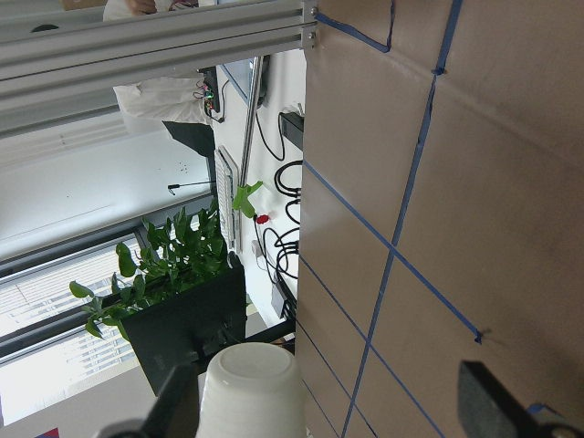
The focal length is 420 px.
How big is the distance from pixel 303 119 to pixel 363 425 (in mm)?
654

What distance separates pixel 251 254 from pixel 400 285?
0.940 meters

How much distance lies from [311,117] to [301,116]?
187mm

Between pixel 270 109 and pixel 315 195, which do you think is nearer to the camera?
pixel 315 195

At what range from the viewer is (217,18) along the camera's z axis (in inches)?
18.98

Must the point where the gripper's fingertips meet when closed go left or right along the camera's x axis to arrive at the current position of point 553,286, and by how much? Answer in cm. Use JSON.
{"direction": "right", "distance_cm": 22.2}

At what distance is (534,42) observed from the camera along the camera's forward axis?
12.70 inches

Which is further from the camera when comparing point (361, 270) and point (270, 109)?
point (270, 109)

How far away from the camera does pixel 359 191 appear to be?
60.8cm

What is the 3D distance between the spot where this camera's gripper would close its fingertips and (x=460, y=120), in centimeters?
32.6

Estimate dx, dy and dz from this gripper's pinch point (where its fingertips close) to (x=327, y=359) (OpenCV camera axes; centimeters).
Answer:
(6.4, 26.3, 80.4)

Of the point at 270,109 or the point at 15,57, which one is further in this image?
the point at 270,109

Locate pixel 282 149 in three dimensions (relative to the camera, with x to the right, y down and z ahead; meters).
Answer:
(-0.026, -0.159, 0.963)

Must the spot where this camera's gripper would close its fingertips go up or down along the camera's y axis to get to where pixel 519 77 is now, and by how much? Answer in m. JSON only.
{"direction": "up", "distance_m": 0.173}

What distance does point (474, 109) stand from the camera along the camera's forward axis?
1.281 feet

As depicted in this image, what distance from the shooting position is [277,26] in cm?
52.2

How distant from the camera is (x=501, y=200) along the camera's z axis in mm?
398

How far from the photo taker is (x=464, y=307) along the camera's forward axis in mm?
494

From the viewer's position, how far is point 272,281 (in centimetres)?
133.6

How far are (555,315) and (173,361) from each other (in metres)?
1.031

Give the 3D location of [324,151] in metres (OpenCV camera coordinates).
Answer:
(0.047, -0.104, 0.657)

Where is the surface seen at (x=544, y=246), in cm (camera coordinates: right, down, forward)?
(22.2, 2.5, 37.5)

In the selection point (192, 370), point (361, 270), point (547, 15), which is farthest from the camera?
point (361, 270)

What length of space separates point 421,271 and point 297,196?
38.7 centimetres

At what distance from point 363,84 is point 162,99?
3.908 ft

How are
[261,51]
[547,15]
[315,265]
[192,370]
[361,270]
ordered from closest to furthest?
[192,370] → [547,15] → [261,51] → [361,270] → [315,265]

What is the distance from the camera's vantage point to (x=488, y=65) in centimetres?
36.2
